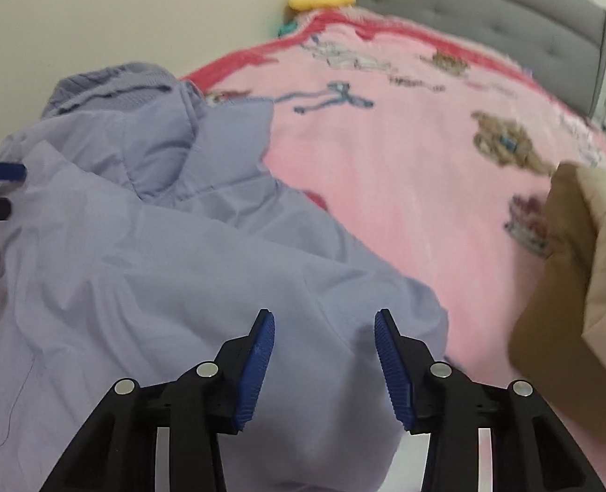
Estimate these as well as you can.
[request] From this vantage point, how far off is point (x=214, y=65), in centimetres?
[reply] About 59.8cm.
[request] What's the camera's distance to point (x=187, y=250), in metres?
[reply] Around 0.176m.
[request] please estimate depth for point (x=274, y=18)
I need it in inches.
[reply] 38.8in from the camera.
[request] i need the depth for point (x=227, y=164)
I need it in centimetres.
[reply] Around 23.1cm.
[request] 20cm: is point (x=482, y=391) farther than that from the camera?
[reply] No.
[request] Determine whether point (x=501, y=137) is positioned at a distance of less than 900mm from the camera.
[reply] Yes.
